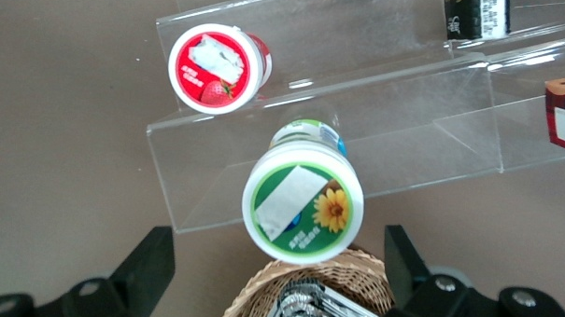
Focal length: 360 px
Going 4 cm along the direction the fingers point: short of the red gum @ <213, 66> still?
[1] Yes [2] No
1

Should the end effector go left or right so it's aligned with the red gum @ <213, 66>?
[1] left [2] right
1

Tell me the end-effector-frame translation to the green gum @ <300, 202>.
Right 0.8 cm; up 1.0 cm; forward 0.4 cm.

